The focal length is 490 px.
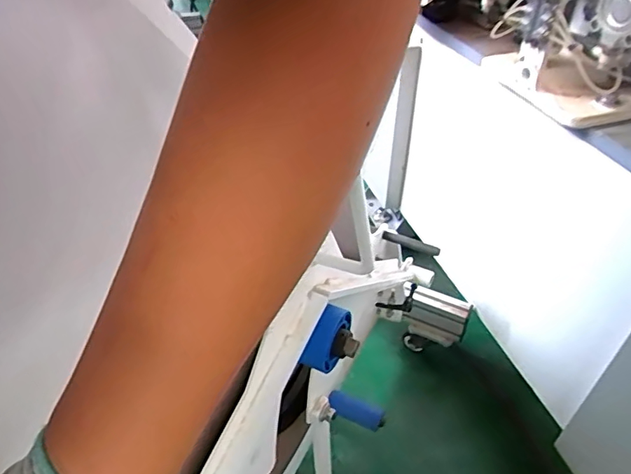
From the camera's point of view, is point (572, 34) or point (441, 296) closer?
point (572, 34)

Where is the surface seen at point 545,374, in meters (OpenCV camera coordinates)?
(0.400, 0.238, 0.845)

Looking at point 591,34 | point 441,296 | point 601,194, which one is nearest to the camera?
point 591,34

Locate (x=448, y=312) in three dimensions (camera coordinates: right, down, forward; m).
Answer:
(0.270, 0.153, 0.985)

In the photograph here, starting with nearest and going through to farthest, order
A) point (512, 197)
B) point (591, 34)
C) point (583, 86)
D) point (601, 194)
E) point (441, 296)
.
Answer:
point (591, 34)
point (583, 86)
point (601, 194)
point (512, 197)
point (441, 296)

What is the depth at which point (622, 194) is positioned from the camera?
0.643 meters

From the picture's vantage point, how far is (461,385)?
1042 mm

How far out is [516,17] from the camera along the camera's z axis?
2.175 feet

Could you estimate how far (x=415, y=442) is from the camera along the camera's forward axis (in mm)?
991

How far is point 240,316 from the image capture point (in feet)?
0.616

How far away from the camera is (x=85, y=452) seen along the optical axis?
17.8cm

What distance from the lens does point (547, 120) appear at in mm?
684

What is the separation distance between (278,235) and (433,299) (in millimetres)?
864

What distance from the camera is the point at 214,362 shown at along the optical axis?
186mm

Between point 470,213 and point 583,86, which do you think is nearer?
point 583,86

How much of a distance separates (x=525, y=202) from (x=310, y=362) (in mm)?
563

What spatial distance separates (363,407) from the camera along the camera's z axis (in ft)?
2.843

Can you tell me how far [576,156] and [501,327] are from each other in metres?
0.381

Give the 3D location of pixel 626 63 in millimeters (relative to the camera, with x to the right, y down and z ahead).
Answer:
(376, -210, 587)

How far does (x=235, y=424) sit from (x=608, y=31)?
0.569 metres

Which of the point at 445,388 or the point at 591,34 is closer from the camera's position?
the point at 591,34

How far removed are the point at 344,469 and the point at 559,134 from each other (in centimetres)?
67.8

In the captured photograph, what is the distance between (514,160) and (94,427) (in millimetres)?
799
